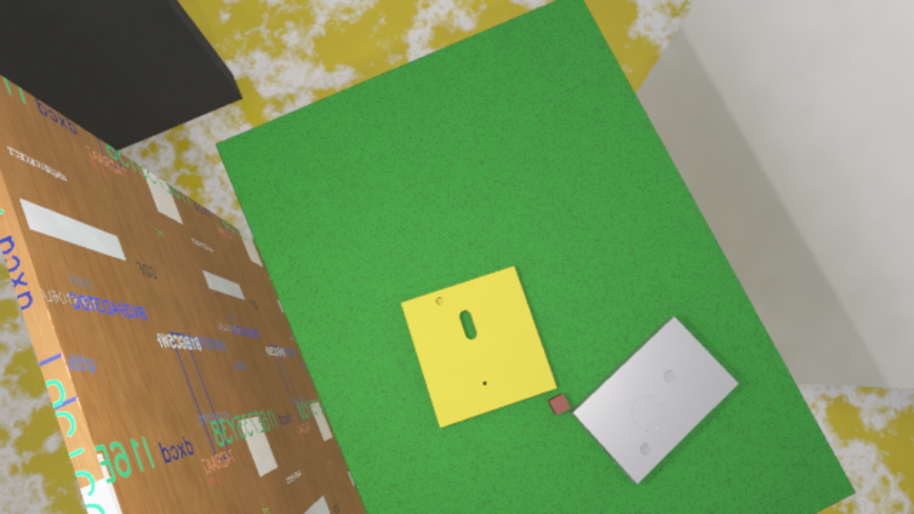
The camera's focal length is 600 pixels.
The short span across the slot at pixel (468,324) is 1.7cm.
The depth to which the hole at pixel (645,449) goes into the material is 1.2cm.
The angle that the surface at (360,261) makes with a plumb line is 90°.
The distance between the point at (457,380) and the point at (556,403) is 13.2cm.
